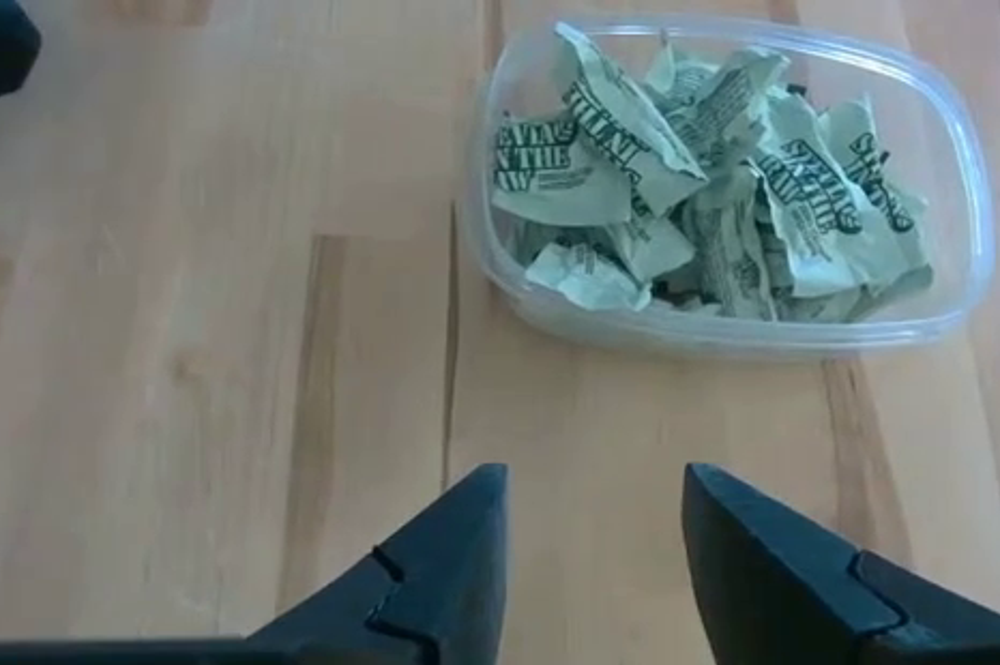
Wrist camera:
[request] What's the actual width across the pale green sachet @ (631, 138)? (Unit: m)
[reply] 0.020 m, roughly.
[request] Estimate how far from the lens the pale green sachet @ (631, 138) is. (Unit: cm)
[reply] Approximately 18.7 cm.
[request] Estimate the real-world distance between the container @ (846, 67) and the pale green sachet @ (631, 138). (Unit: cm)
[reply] Straight line: 7.9 cm.
